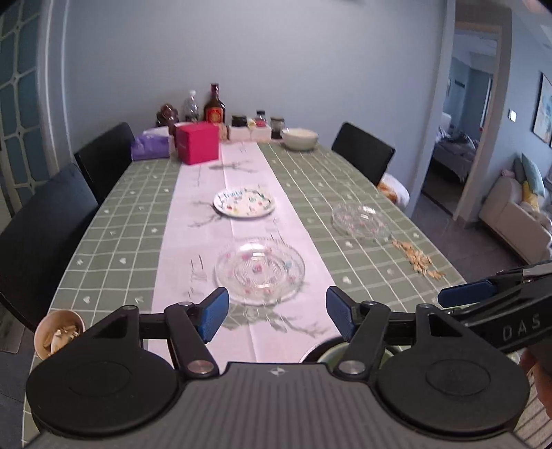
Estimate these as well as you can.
the spot at pixel (91,225) range from camera ... 476 mm
shallower of the spot at pixel (312,277) and the spot at pixel (106,191) ... the spot at pixel (312,277)
lens-to-spot at pixel (177,265) distance ... 414 mm
camera depth of the spot at pixel (167,93) ... 931 mm
